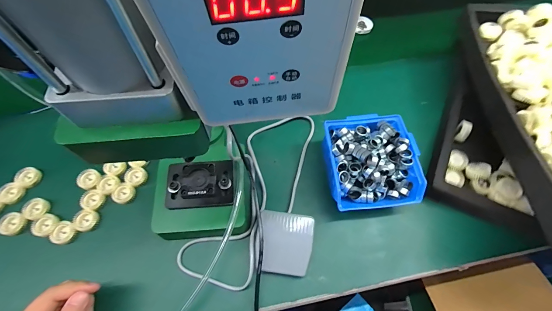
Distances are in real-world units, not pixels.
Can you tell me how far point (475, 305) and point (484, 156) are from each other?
0.298 meters

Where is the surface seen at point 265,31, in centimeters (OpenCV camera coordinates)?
(-0.5, -5.6, 12.7)

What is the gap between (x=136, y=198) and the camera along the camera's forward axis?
0.432 m

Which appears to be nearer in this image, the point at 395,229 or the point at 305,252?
the point at 305,252

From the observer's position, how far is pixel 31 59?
148mm

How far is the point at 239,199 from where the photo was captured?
38.8 centimetres

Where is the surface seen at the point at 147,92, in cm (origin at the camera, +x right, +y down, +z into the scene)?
(-7.6, -3.7, 16.7)

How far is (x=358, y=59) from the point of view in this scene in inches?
23.36

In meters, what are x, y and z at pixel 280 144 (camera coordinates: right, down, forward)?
(0.008, -0.018, 0.482)

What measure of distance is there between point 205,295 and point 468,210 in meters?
0.406

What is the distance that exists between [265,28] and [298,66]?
0.031 meters

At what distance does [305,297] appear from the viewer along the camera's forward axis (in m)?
0.381

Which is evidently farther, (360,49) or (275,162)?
(360,49)

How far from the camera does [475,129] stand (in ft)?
1.470

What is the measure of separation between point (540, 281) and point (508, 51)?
42.0 cm

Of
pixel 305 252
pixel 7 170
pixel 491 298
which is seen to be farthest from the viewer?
pixel 491 298

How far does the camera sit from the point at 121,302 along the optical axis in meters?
0.375

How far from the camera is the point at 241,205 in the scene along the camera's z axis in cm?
38.8

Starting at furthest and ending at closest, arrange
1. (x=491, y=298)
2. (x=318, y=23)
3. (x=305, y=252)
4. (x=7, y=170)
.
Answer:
(x=491, y=298) > (x=7, y=170) > (x=305, y=252) > (x=318, y=23)

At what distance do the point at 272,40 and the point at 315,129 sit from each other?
0.365m

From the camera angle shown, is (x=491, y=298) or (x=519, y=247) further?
(x=491, y=298)

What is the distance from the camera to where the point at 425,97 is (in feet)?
1.742

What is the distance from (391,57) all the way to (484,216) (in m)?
0.345
